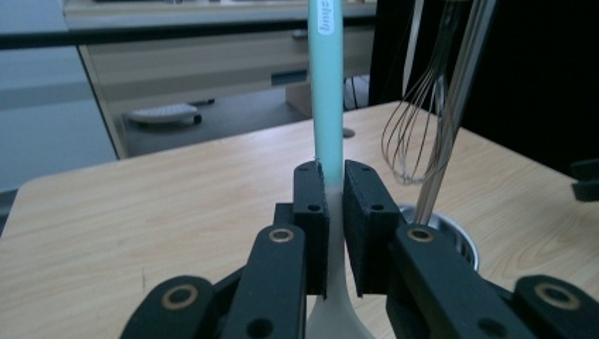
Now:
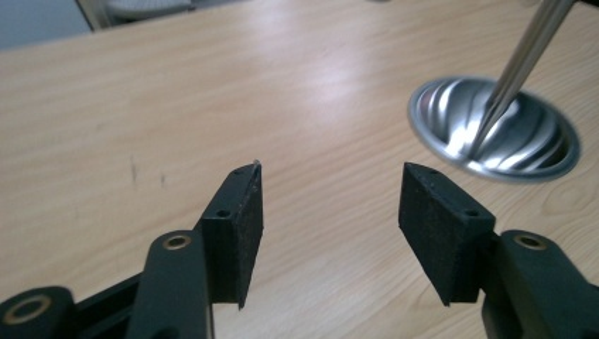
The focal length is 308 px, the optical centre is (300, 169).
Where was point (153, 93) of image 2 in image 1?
[163, 214]
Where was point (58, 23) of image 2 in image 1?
[82, 130]
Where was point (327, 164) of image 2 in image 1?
hidden
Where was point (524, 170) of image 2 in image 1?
hidden
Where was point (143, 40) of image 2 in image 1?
[159, 167]
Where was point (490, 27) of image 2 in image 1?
[425, 162]
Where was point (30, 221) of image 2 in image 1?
[61, 321]
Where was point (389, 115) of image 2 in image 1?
hidden
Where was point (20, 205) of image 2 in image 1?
[54, 308]
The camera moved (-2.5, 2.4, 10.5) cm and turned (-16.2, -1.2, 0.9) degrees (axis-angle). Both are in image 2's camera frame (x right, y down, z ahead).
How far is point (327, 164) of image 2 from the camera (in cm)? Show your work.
Same point in image 1: hidden, so can't triangulate
Depth by eye ≈ 25.5 cm
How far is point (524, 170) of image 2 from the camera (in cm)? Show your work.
Same point in image 1: hidden, so can't triangulate
Depth by eye ≈ 24.5 cm
